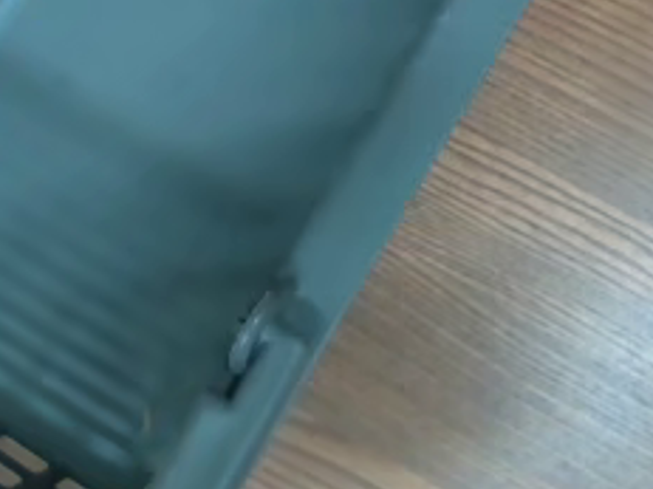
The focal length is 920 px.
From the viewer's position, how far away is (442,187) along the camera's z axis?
0.460m

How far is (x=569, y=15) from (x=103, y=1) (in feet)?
0.781

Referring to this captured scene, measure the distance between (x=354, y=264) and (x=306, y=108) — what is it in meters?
0.269

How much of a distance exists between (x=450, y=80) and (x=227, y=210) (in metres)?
0.273

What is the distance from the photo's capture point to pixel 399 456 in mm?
455

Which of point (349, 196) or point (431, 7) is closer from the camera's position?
point (349, 196)

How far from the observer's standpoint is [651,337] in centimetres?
43.9

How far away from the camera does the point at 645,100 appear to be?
0.448 metres

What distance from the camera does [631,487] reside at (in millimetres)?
436

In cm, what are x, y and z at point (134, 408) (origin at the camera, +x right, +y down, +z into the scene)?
(-8.9, 7.6, 45.0)

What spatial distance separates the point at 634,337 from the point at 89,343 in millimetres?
263

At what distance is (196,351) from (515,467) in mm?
163

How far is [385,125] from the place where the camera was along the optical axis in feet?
0.625

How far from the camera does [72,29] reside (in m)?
0.469

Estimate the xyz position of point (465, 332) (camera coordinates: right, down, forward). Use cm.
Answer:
(6.9, 4.3, 45.4)

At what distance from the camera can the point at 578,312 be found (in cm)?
44.6

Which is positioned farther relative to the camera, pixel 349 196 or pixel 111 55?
pixel 111 55

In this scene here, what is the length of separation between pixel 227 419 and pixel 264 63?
29.8 cm

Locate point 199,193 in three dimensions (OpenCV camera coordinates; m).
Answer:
(-0.061, -0.025, 0.455)

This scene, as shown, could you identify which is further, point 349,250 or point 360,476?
point 360,476

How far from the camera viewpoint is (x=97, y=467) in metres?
0.445
